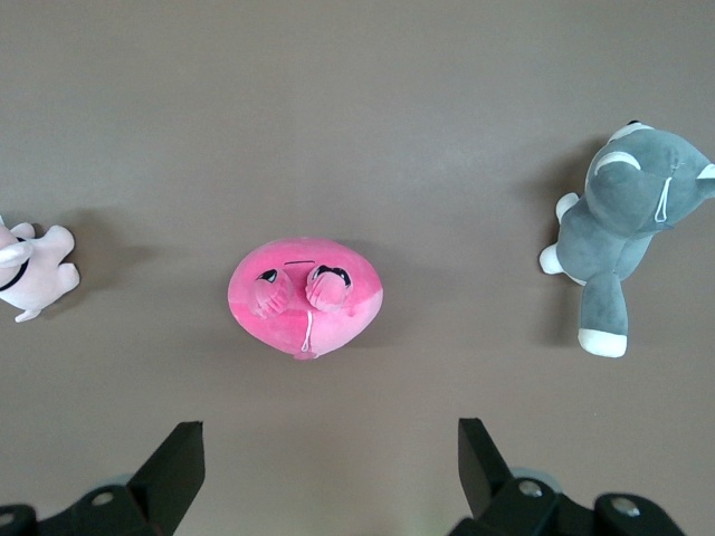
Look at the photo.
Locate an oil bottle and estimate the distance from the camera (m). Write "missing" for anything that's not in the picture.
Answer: missing
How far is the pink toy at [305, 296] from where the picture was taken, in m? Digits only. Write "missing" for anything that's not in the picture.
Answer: 0.471
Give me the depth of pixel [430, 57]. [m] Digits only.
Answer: 0.572
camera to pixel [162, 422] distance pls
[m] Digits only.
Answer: 0.663
